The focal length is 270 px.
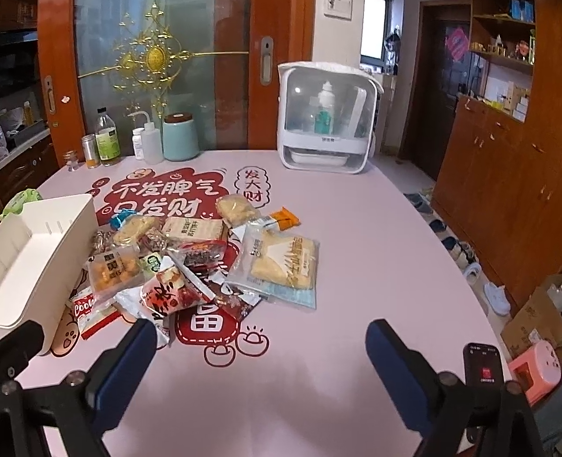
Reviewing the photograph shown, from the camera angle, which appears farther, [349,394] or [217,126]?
[217,126]

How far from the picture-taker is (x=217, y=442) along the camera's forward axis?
212 mm

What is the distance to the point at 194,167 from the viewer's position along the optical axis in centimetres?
73.7

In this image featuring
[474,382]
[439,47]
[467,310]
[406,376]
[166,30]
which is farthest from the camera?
[439,47]

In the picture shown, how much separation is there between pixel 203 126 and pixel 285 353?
78.7 cm

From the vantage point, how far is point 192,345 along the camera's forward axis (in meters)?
0.308

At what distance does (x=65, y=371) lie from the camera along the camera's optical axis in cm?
23.4

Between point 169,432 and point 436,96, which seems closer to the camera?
point 169,432

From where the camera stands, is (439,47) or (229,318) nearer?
(229,318)

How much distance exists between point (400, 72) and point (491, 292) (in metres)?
2.748

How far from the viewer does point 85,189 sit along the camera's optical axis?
2.032 feet

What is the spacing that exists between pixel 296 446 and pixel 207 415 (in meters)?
0.103

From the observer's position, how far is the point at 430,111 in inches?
103.97

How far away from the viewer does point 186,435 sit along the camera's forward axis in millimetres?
212

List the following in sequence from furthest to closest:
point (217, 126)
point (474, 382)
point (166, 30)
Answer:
point (217, 126) → point (166, 30) → point (474, 382)

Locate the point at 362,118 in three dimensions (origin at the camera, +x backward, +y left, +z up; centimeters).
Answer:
(-65.6, -22.1, 29.5)

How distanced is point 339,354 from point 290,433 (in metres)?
0.122

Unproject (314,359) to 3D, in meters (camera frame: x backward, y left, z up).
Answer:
(-0.308, -0.044, -0.163)

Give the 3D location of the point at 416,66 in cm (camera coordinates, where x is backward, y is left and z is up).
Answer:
(-248.6, -163.8, 193.9)

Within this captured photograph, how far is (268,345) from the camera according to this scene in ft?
1.051

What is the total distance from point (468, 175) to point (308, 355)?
2.049 metres

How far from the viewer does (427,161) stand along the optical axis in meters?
2.832

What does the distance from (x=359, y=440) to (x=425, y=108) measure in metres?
3.466
